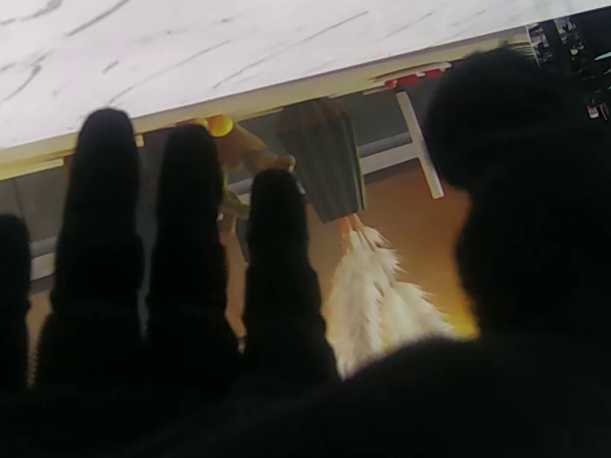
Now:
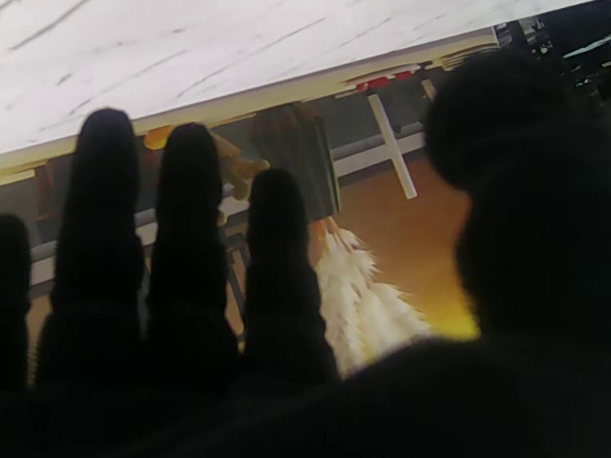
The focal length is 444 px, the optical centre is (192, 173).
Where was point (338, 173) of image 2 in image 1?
[364, 170]
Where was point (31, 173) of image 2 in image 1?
[60, 162]
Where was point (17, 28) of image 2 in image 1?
[77, 13]
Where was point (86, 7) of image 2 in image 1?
out of view
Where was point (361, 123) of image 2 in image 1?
[390, 121]
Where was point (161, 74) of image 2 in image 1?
[203, 64]
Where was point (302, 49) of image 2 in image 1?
[342, 42]
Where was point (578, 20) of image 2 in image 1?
out of view
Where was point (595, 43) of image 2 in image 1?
out of view
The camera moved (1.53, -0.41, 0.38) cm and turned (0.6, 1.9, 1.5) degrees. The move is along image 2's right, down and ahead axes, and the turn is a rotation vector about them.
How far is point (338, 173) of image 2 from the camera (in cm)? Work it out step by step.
In image 1: (364, 170)
Lens distortion: small
With the camera's turn undone = (364, 170) rotated by (-0.6, -1.9, -1.5) degrees = (347, 170)
Parallax in x = 347 − 338 = 9 px, too small to triangulate
Depth by eye ≈ 71.9 cm
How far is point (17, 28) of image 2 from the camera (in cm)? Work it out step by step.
In image 1: (77, 13)
Lens distortion: small
With the camera's turn undone = (77, 13) rotated by (-0.6, -1.9, -1.5) degrees = (57, 20)
Parallax in x = 57 − 17 = 40 px
Pixels from centre = 57 − 192 = -135 px
Depth = (focal length × move right − pixels from centre × move ahead) ÷ parallax = (444 × 1.53 − (-135) × 0.38) ÷ 40 = (679.32 − (-51.3)) ÷ 40 = 730.62 ÷ 40 = 18.3 cm
